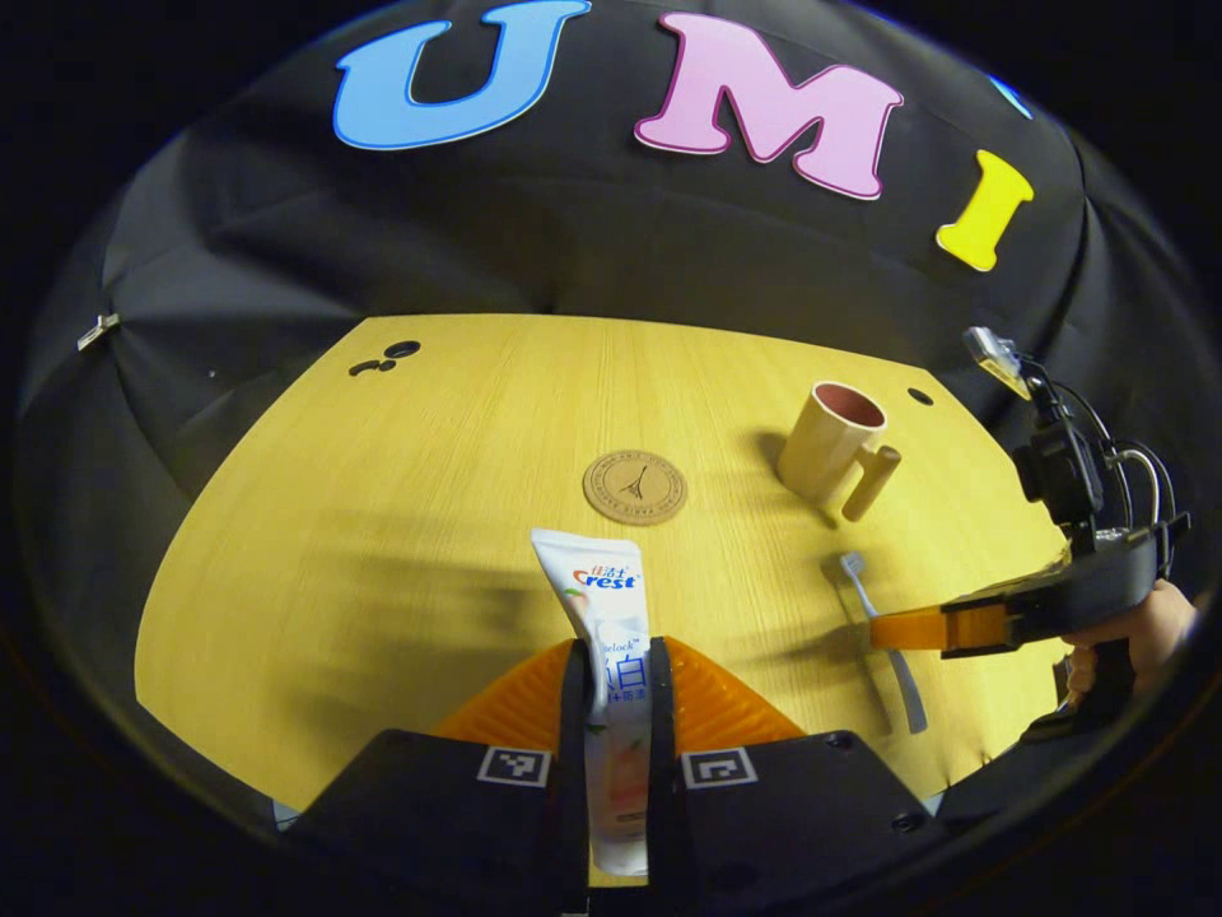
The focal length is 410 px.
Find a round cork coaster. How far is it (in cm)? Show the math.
Position in the image: (632, 479)
Edge pixels: (583, 487), (686, 487)
Size in the image = 686 - 583 = 103 px
Real size ≈ 9.2 cm
Distance from the camera = focal length · real size / size in the image = 410 · 9.2 / 103 = 36.6 cm
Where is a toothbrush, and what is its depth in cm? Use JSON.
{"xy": [853, 562], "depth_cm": 31.0}
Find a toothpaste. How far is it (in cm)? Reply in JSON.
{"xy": [592, 564], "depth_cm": 13.7}
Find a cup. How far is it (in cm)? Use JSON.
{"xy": [842, 424], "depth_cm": 29.6}
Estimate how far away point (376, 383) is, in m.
0.427
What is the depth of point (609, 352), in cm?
53.6
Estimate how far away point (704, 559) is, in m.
0.310
